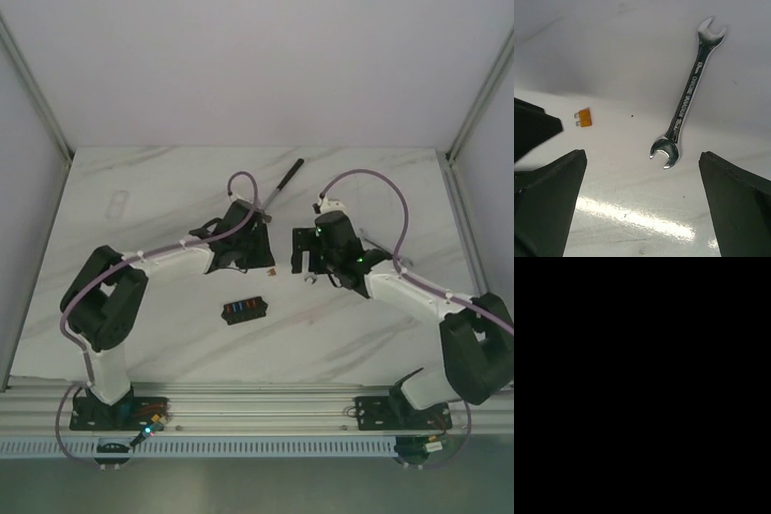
What's the depth of the silver wrench located at <688, 92> in this frame? Use mm.
216mm
From this vantage point, how far off is the spot at pixel <671, 98>? Use mm.
221mm
what is distance of the spot at pixel <662, 94> to the camera
Use mm.
223mm
For this photo, is the spot at pixel <709, 155> or the spot at pixel <700, 238> closer to the camera?
The spot at pixel <709, 155>
Where along the depth axis is the spot at pixel <530, 166>, counting from the camera? Use mm.
258mm
